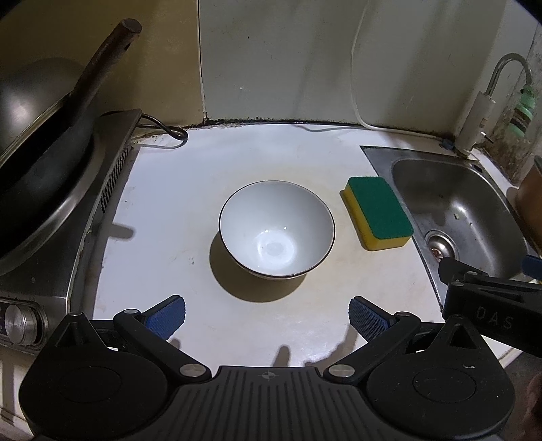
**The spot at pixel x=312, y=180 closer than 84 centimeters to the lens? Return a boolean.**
true

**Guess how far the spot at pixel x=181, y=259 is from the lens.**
28.4 centimeters

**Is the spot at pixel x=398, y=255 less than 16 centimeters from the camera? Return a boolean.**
false

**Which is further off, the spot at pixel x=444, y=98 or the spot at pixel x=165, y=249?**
the spot at pixel x=444, y=98

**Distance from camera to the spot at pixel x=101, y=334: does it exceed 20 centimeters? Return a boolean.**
false

